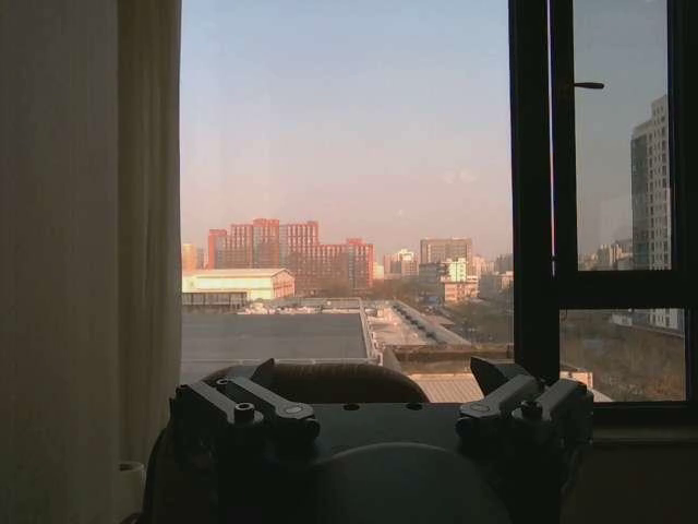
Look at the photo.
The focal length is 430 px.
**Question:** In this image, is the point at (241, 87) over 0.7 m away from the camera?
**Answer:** Yes

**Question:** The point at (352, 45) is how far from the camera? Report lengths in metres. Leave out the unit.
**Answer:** 1.35

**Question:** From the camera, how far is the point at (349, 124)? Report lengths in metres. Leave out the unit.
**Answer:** 1.37

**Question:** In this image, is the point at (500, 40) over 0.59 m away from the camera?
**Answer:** Yes

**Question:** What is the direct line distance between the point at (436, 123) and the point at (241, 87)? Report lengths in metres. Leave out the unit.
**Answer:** 0.63

